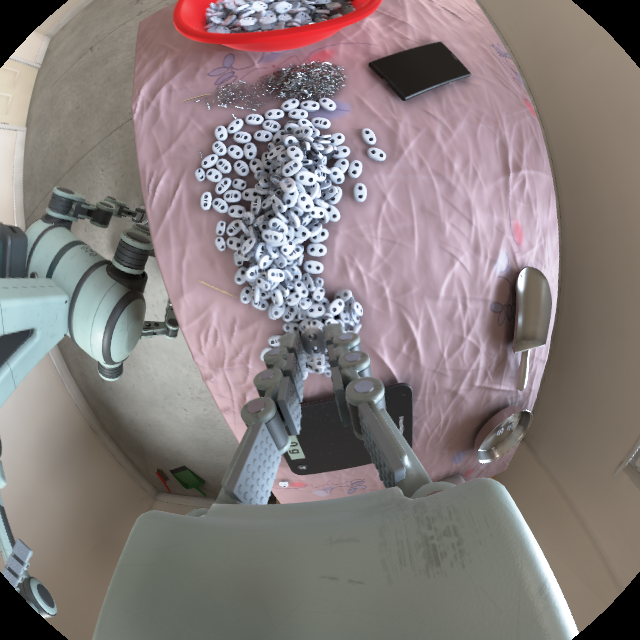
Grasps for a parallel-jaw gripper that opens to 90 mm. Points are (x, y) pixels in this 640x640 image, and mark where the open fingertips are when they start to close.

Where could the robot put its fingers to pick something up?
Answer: [[402, 47], [444, 92]]

